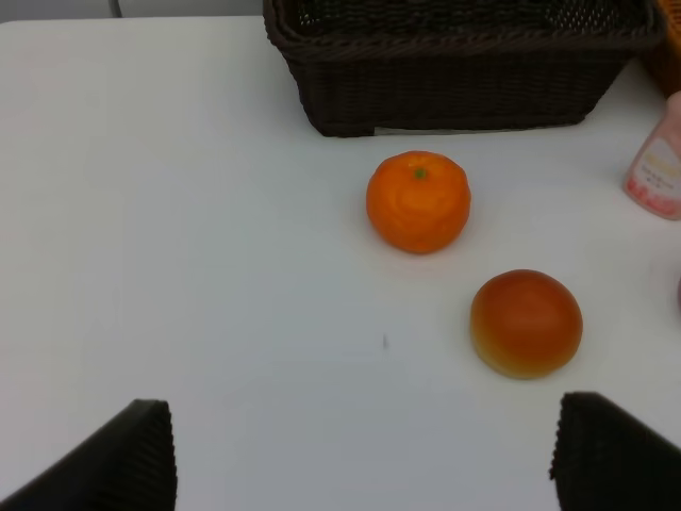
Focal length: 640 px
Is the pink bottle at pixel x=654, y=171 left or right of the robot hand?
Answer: right
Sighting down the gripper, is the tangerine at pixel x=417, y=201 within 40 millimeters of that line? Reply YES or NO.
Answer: NO
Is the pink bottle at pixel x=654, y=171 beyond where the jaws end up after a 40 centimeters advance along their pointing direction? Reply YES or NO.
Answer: NO
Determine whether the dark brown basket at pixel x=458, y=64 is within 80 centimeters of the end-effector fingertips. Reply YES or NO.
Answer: YES
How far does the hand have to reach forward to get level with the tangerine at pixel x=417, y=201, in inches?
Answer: approximately 11.5 inches
